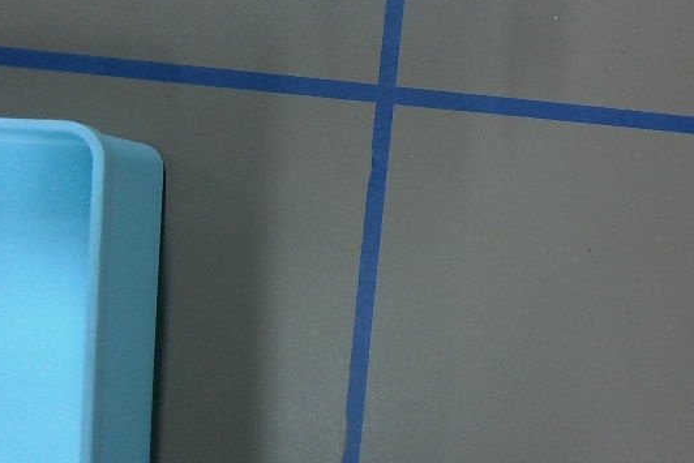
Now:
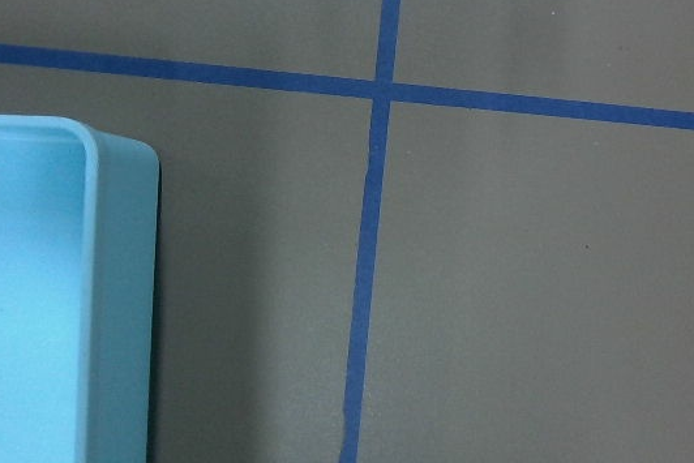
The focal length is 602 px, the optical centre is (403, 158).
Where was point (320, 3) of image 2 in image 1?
[324, 7]
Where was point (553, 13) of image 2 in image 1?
[556, 18]
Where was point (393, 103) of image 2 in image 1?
[396, 107]
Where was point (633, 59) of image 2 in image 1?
[635, 63]
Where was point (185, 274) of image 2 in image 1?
[189, 276]
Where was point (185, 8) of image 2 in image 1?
[190, 12]
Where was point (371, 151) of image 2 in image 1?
[374, 155]
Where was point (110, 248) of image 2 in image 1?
[115, 251]
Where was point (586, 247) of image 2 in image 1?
[588, 250]
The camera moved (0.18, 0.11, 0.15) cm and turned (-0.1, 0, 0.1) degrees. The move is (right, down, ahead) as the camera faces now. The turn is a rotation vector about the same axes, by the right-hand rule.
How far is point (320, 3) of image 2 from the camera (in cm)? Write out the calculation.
Same point in image 1: (324, 7)
Lens distortion: small
With the camera's turn undone = (324, 7) rotated by (0.1, 0, -0.1) degrees = (324, 6)
Shift in x = 324 - 320 = 4 px, too small to triangulate
Depth ~ 33.7 cm
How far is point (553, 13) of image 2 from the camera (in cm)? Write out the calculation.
Same point in image 1: (556, 18)
Lens distortion: small
With the camera's turn undone = (556, 18) rotated by (0.1, 0, -0.1) degrees = (556, 17)
Shift in y = 17 - 13 = 4 px, too small to triangulate
Depth ~ 34.7 cm
